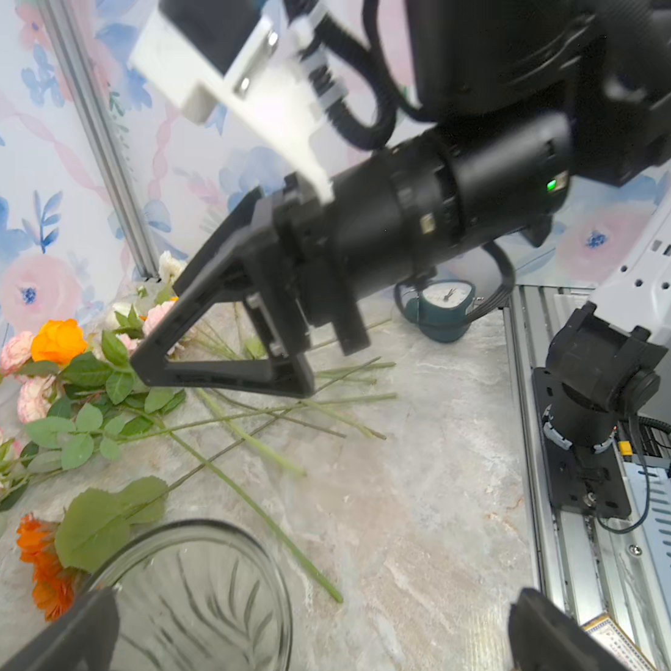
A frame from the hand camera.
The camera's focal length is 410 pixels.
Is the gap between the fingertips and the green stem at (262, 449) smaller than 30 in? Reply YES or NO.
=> YES
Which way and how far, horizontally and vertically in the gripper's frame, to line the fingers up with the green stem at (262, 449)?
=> left: 2.4 in; down: 8.2 in
